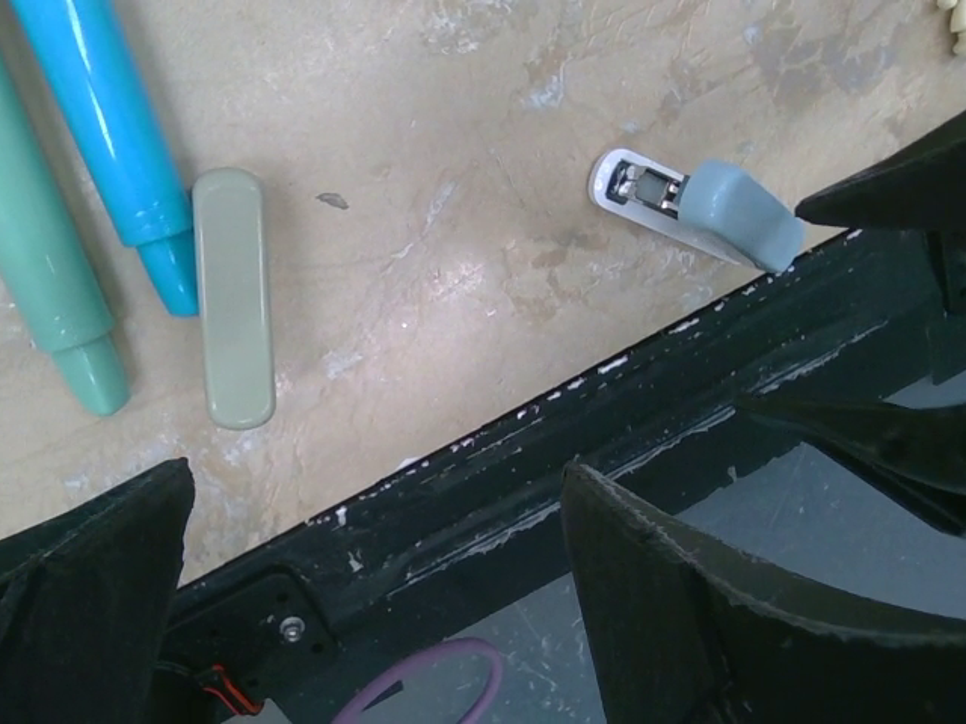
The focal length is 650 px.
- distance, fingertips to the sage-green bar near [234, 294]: 5 inches.
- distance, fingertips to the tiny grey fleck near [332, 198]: 7 inches.
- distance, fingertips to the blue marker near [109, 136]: 7 inches.
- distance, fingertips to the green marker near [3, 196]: 8 inches.
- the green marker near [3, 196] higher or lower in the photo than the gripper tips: Higher.
